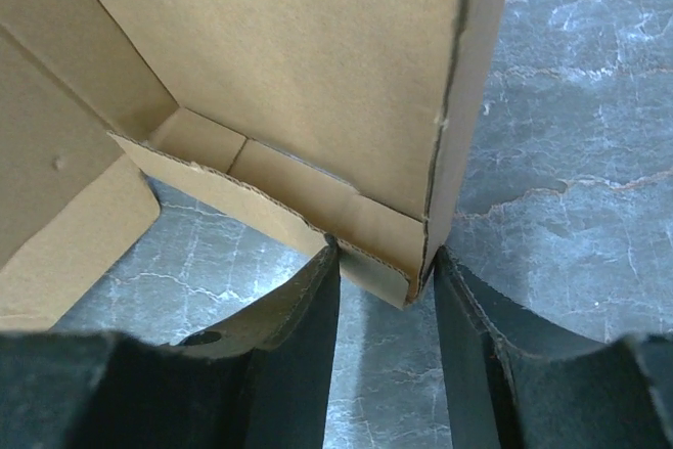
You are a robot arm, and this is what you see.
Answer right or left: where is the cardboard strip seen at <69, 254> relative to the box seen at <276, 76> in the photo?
Left

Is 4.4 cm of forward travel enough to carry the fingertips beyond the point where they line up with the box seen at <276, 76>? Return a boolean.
True

